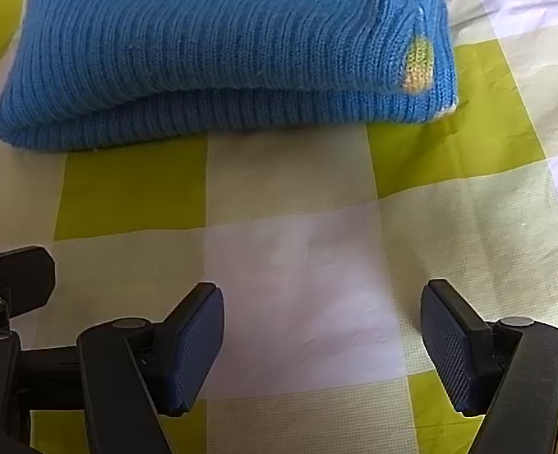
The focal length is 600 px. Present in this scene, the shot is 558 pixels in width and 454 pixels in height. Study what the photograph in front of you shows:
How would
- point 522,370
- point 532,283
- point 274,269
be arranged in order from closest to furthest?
1. point 522,370
2. point 532,283
3. point 274,269

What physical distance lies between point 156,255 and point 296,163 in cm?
5.5

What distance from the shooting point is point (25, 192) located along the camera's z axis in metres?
0.219

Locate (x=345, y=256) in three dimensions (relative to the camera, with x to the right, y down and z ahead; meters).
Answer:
(0.020, 0.009, 0.184)

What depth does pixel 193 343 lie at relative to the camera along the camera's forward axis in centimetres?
10.4

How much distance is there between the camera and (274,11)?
0.600 ft

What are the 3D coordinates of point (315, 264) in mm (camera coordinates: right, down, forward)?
(11, 11, 185)

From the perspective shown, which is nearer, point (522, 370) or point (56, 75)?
point (522, 370)

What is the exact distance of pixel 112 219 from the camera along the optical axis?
206 mm

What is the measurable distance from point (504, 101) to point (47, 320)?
168 millimetres

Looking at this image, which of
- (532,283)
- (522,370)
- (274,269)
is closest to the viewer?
(522,370)

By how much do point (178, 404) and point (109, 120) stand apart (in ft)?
0.473

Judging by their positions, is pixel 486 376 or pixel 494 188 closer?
pixel 486 376

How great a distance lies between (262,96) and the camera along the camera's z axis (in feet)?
0.660

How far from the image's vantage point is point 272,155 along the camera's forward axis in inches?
8.20

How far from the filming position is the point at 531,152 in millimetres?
183

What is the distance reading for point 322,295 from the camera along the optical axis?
0.588ft

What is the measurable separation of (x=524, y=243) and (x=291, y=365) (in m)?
0.076

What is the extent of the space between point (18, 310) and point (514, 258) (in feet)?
0.481

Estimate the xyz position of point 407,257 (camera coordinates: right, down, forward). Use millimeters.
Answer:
(38, 9, 179)

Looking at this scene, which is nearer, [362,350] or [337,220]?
[362,350]

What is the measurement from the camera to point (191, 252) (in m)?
0.195
